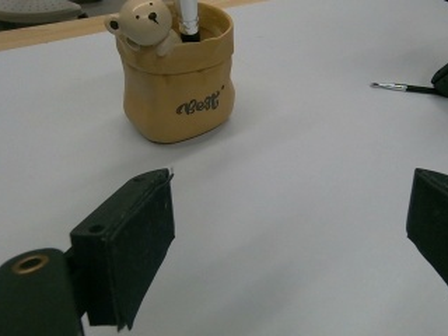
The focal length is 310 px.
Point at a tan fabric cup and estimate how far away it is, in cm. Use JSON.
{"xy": [177, 77], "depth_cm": 19.4}
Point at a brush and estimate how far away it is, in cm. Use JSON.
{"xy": [410, 88], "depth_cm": 31.6}
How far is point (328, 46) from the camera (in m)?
0.369
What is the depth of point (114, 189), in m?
0.201
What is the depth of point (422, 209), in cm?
8.8
